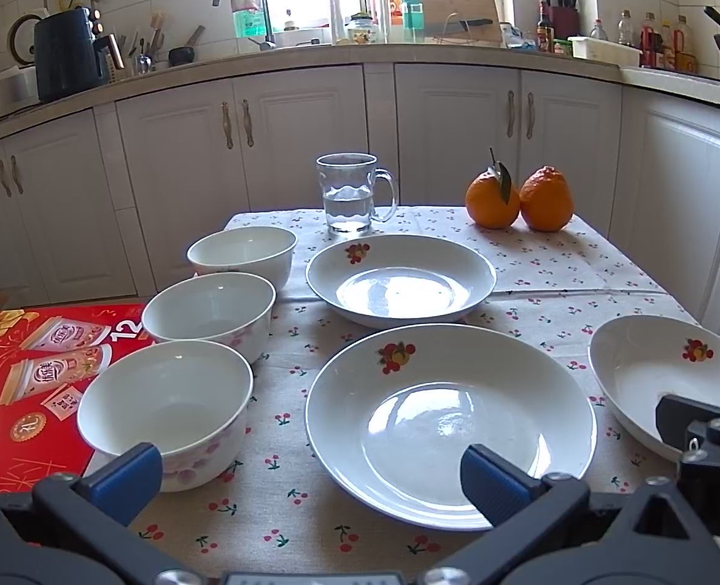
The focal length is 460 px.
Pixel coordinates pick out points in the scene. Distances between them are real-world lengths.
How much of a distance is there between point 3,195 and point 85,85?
0.511 metres

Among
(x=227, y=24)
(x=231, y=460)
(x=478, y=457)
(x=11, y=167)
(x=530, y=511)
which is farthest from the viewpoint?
(x=227, y=24)

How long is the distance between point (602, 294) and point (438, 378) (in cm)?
25.4

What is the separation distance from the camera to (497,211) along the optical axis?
60.6 centimetres

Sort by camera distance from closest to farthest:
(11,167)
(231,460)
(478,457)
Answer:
(478,457) → (231,460) → (11,167)

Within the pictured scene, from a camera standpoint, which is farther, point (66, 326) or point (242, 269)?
point (66, 326)

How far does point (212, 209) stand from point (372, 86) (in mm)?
615

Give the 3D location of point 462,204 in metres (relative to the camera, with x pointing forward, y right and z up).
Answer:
(1.393, 0.322, 0.279)

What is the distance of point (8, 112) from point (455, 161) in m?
1.549

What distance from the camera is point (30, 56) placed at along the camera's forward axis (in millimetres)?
1339

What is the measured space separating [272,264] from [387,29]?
4.827ft

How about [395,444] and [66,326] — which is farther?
[66,326]

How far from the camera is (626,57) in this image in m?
1.177

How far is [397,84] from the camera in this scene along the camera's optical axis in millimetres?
1217

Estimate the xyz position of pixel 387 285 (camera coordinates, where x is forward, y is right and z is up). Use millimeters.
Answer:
(473, 29, 8)

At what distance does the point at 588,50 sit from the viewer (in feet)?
3.875

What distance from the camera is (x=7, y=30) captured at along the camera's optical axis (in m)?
1.307

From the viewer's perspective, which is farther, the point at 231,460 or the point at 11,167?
the point at 11,167

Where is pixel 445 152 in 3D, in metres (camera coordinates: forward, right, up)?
(1.319, 0.262, 0.422)

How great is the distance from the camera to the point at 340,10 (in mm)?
1463

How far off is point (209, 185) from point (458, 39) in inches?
41.05

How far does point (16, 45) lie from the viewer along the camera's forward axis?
1.298 m

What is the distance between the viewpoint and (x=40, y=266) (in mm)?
1391
